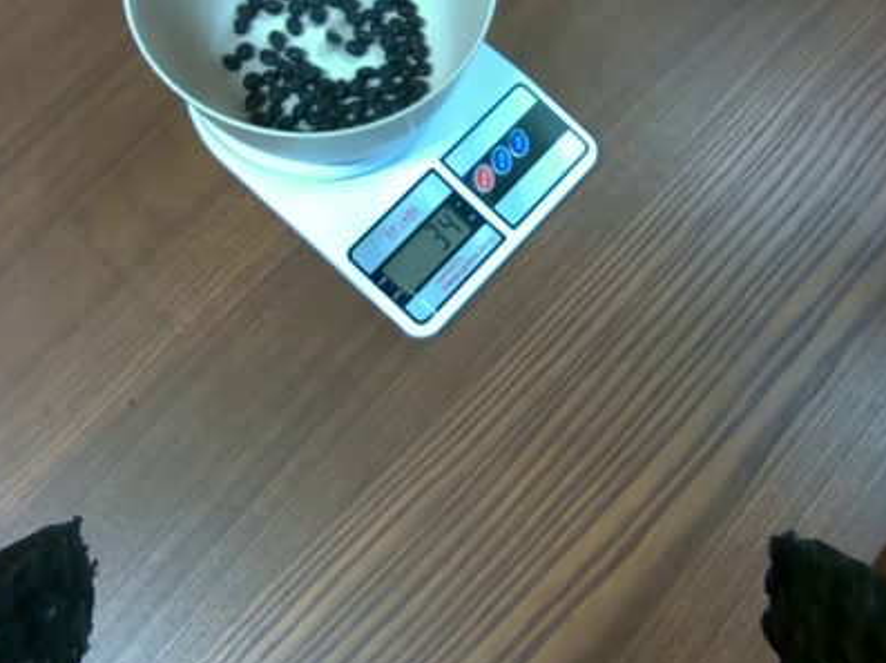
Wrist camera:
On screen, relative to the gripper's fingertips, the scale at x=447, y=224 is higher.
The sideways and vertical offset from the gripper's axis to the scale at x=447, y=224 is 0.1 centimetres right and 5.5 centimetres down.
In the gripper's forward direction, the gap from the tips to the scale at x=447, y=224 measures 29.4 centimetres.
